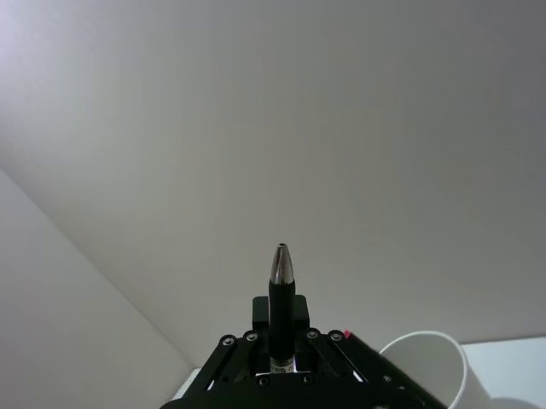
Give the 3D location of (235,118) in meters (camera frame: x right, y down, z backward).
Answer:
(-0.039, -0.095, -0.371)

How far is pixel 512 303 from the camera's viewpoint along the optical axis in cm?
32.9

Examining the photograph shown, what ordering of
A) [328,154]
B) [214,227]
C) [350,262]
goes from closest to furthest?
[328,154], [350,262], [214,227]

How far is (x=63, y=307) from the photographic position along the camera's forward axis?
0.693 meters

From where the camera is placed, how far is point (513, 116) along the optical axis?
24.3cm

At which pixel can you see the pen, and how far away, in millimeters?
(283, 293), 148 millimeters

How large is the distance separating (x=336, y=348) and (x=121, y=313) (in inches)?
29.13

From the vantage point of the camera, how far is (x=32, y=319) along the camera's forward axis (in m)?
0.655

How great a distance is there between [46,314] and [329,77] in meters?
0.712

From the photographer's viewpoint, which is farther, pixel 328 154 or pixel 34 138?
pixel 34 138

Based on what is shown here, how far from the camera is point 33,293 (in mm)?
668

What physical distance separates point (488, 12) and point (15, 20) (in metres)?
0.553

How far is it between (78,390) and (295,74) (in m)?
0.736

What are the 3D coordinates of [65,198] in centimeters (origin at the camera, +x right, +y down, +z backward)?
(-43.8, -1.2, -70.9)

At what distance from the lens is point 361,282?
41.7 centimetres

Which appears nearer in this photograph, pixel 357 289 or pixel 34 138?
pixel 357 289

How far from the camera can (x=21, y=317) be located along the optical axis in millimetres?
645

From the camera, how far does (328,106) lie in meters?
0.310
